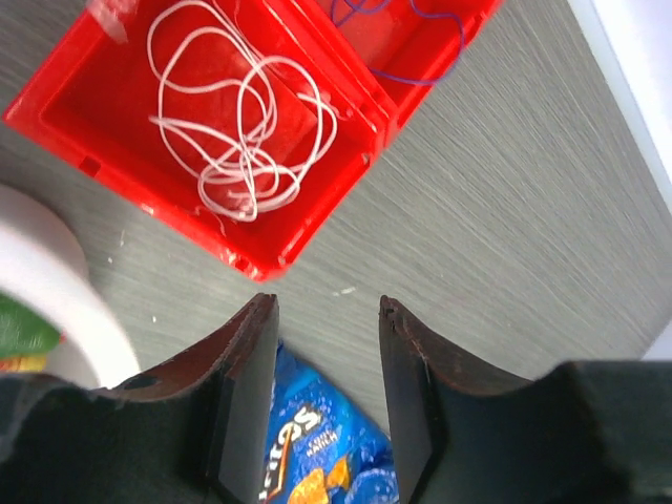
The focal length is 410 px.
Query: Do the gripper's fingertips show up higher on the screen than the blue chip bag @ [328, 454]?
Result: yes
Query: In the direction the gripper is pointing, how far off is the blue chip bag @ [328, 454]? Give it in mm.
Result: 27
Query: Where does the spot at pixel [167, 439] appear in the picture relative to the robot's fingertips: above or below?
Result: below
